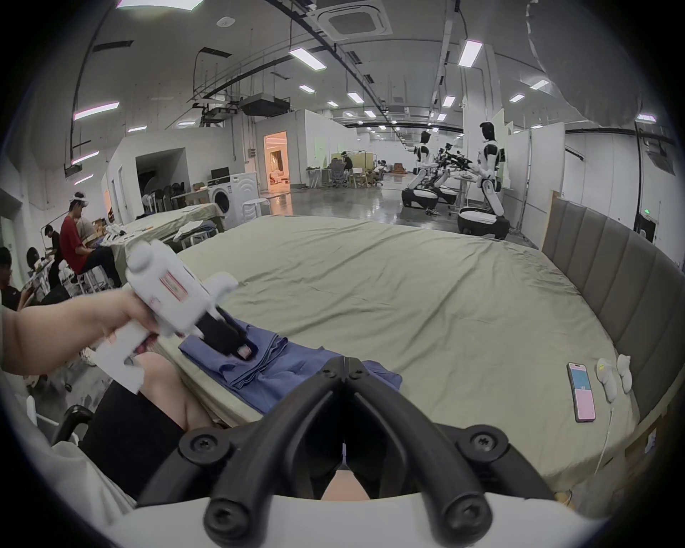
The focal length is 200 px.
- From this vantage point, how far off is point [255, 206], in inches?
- About 97.2 in from the camera.
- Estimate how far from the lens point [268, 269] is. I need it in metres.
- The camera is 0.679 m from point [268, 269].
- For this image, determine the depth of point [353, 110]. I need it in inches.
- Around 264.6 in.
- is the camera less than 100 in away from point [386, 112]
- no
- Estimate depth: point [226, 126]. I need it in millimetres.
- Estimated at 5771 mm.
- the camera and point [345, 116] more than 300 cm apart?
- yes
